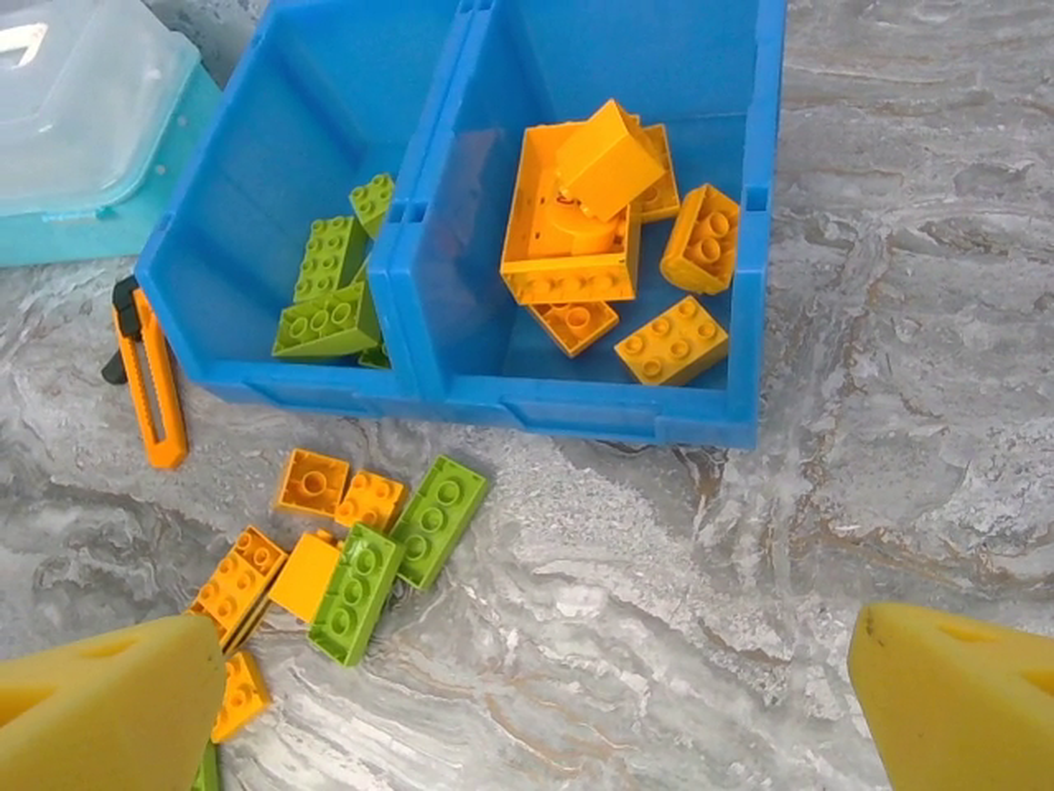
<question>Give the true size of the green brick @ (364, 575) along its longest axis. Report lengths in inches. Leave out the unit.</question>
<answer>2.5</answer>
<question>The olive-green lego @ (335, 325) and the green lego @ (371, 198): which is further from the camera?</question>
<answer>green lego</answer>
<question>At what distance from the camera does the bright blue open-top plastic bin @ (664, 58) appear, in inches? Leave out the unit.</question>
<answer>14.4</answer>
